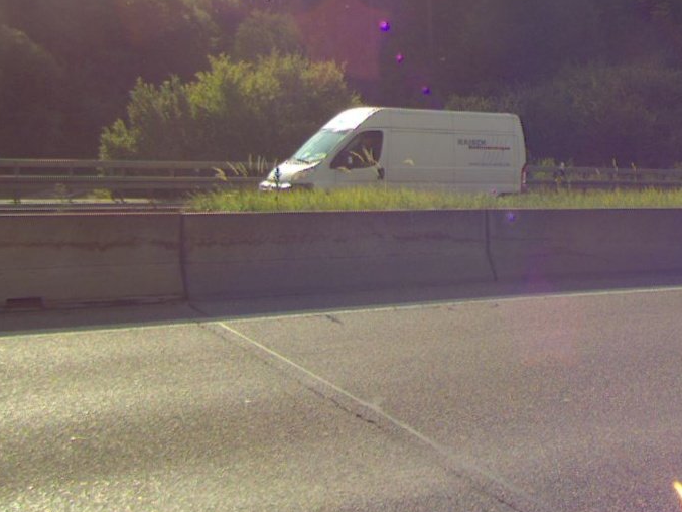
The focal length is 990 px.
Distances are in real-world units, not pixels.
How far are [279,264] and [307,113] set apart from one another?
83.6 feet

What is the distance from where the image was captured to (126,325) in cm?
873

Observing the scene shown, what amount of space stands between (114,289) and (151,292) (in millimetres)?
334

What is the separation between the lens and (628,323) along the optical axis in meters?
8.61

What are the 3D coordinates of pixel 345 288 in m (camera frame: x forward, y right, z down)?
(10.60, 0.07, 0.33)

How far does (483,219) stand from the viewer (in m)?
11.5

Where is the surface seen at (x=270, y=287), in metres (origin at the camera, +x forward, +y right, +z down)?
(10.26, -0.68, 0.29)

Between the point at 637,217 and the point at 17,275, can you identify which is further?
the point at 637,217

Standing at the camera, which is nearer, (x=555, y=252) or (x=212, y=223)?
(x=212, y=223)

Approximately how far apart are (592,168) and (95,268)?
46.0 ft

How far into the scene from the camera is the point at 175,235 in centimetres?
1002

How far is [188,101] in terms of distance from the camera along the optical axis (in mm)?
32820

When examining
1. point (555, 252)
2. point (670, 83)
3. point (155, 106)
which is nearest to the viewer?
point (555, 252)

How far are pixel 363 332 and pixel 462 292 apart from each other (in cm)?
242

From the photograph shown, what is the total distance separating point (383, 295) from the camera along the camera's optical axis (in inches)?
400

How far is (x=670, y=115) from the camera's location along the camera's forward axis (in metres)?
54.3

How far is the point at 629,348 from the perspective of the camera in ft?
25.1

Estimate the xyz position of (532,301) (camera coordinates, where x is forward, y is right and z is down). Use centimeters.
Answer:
(978, 191, 44)

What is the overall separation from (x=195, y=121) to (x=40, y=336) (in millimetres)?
25108

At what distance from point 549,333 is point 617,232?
455 centimetres

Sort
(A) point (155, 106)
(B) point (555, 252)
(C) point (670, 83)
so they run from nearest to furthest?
(B) point (555, 252), (A) point (155, 106), (C) point (670, 83)

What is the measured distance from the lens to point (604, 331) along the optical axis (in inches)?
326

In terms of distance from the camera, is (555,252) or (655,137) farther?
(655,137)
